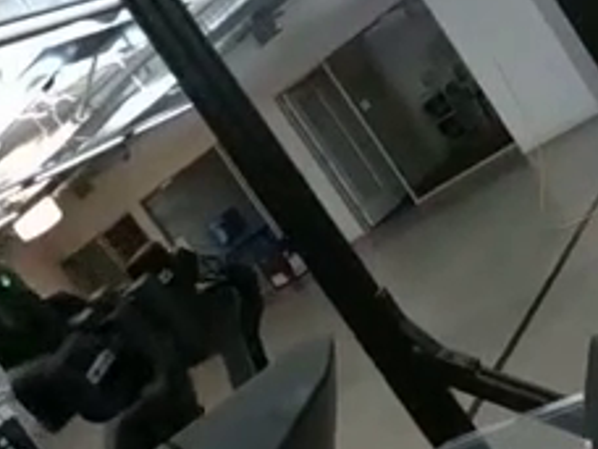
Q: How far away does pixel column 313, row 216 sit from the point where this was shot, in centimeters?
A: Its depth is about 75.4cm.
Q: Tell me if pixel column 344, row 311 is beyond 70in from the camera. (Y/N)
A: N
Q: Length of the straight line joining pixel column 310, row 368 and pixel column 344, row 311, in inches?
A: Estimated: 26.7in.
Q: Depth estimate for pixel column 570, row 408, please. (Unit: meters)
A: Roughly 0.690m from the viewpoint.
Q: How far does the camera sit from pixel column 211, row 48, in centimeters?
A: Close to 74.6cm.
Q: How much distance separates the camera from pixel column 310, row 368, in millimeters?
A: Roughly 94mm.
